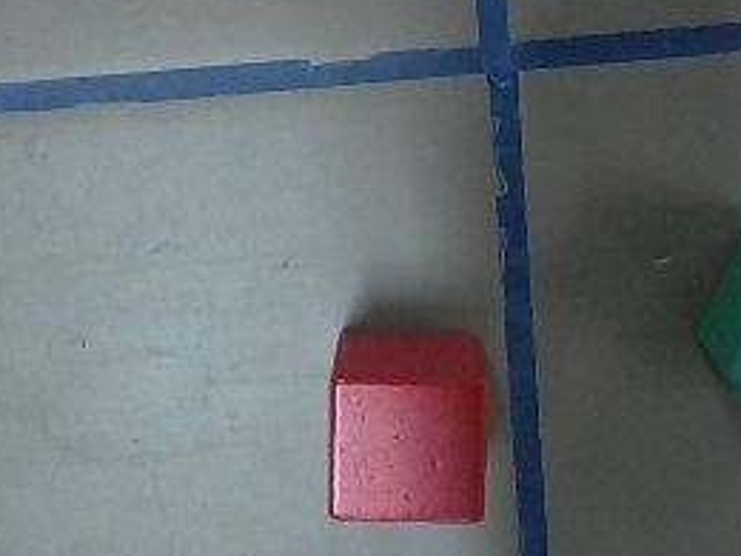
**Question:** I'm curious how wide the red block is. (Unit: centimetres) Leave out the unit.
**Answer:** 4.8

**Question:** Let me know the depth of the red block. (Unit: centimetres) Leave out the unit.
**Answer:** 40.7

